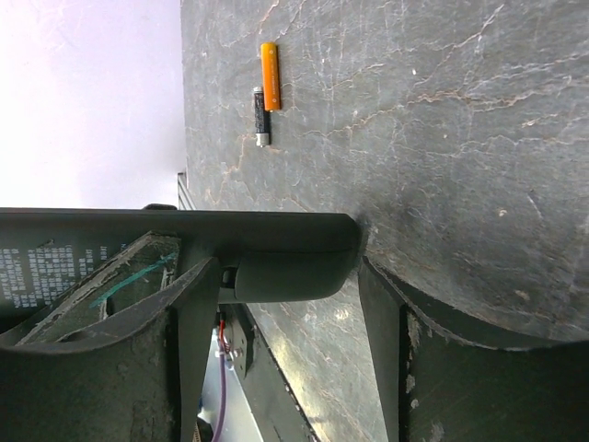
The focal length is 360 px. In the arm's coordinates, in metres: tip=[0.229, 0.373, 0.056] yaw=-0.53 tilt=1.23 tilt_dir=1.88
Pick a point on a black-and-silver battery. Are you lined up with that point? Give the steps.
Black-and-silver battery: at (262, 115)
Spot straight below the gripper: (378, 250)
Offset right in the image: about -0.123 m
Offset up in the image: about 0.071 m
Image right, in the arm's axes = (cos(yaw), sin(yaw)) = (cos(-0.53), sin(-0.53)) = (0.863, -0.506)
Image up, in the arm's axes = (-sin(yaw), cos(yaw)) = (0.506, 0.863)
Move = offset right * image right + offset up * image up = -0.123 * (0.863, -0.506) + 0.071 * (0.506, 0.863) = (-0.070, 0.124) m
New position = tip + move = (0.229, 0.373) + (-0.070, 0.124) = (0.159, 0.497) m
Length of the move = sqrt((-0.070)^2 + 0.124^2) = 0.142 m
Lined up (within 0.02 m)? 0.142 >= 0.02, so no
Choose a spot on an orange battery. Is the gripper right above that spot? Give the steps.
Orange battery: at (269, 51)
Spot straight below the gripper: (378, 250)
Offset right in the image: about -0.104 m
Offset up in the image: about 0.110 m
Image right, in the arm's axes = (cos(yaw), sin(yaw)) = (cos(-0.53), sin(-0.53)) = (0.863, -0.506)
Image up, in the arm's axes = (-sin(yaw), cos(yaw)) = (0.506, 0.863)
Move = offset right * image right + offset up * image up = -0.104 * (0.863, -0.506) + 0.110 * (0.506, 0.863) = (-0.034, 0.148) m
New position = tip + move = (0.229, 0.373) + (-0.034, 0.148) = (0.195, 0.521) m
Length of the move = sqrt((-0.034)^2 + 0.148^2) = 0.152 m
Lined up (within 0.02 m)? 0.152 >= 0.02, so no
